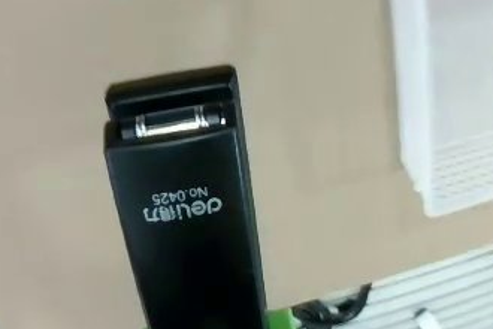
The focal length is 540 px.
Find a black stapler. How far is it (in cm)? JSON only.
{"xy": [191, 281], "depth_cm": 11.4}
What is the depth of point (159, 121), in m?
0.109
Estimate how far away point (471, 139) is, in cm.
47.4
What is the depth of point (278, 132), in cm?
44.9
